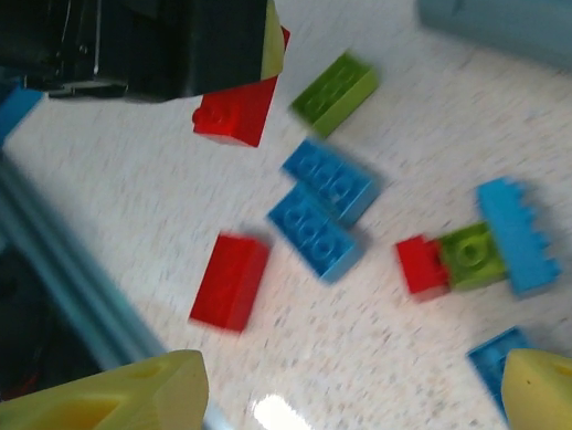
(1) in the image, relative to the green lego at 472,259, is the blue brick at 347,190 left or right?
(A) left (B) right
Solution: A
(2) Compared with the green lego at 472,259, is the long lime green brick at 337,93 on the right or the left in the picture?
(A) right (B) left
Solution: B
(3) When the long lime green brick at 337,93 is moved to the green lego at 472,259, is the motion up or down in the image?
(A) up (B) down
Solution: B
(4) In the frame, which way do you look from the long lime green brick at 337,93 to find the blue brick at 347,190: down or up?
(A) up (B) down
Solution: B
